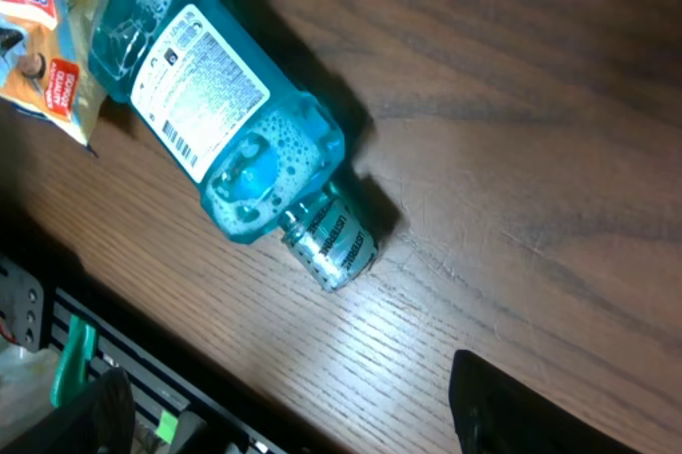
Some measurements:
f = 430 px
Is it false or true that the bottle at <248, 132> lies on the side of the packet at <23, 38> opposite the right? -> false
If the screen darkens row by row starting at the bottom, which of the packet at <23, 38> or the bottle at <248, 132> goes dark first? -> the bottle
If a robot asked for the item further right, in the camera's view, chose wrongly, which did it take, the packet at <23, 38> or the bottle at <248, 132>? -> the packet
